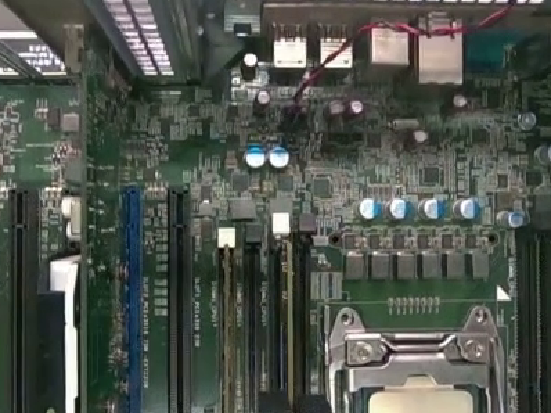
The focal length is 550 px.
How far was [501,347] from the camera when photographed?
0.230m

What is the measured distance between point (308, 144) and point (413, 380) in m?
0.104

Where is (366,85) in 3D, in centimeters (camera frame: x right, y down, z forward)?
(3.7, -5.0, 22.9)

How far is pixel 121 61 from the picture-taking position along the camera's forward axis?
0.606ft

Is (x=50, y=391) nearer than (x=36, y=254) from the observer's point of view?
Yes

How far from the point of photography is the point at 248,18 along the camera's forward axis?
0.199 meters

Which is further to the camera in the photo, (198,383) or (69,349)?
(198,383)

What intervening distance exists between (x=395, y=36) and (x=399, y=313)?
0.109 m

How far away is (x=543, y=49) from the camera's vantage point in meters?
0.218

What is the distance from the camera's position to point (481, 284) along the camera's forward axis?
0.231 meters

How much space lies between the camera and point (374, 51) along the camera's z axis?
0.201m

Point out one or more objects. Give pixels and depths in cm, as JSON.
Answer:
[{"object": "CPU socket", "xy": [416, 399], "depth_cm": 22.1}]

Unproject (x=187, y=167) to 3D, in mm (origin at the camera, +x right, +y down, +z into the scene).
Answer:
(-36, -16, 223)

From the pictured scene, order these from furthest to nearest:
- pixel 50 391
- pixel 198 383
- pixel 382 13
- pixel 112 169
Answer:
pixel 198 383
pixel 382 13
pixel 112 169
pixel 50 391

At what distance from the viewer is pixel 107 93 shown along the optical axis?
0.553 feet

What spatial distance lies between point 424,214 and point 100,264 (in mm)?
129

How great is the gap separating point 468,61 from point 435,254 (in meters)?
0.081

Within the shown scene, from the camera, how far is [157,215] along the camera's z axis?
0.220m
